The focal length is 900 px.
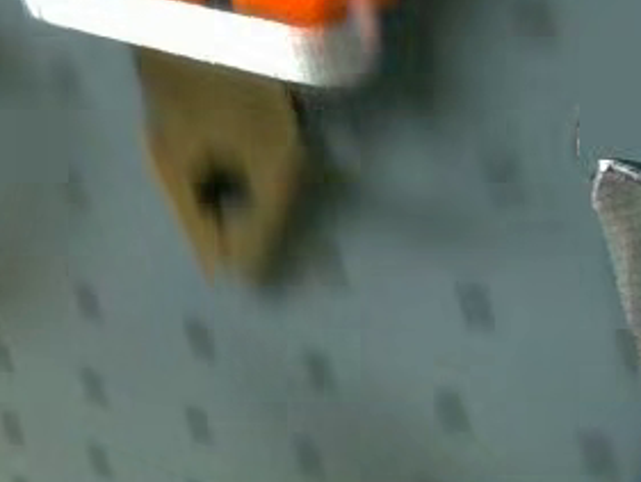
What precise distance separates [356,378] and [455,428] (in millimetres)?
20

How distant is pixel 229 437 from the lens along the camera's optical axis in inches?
7.92

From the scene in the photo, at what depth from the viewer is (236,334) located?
181 mm

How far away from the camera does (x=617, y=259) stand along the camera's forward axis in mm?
106

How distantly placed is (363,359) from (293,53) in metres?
0.068

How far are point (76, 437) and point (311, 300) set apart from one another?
3.31 inches

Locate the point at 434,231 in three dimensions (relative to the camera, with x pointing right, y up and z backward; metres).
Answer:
(0.018, 0.002, -0.153)

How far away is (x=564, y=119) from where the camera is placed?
0.444 feet

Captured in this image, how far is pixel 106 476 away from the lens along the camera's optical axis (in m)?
0.225

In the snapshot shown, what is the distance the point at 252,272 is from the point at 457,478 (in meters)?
0.059

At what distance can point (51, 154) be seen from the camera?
6.44 inches

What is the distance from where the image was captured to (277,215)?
0.158 meters

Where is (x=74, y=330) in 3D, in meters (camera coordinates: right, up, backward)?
(-0.054, -0.020, -0.195)

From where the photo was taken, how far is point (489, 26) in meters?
0.129

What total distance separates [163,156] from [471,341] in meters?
0.063

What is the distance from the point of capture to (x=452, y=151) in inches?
5.61

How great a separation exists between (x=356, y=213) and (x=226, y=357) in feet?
0.162

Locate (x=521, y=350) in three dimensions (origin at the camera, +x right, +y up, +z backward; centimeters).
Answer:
(3.4, -1.8, -16.3)
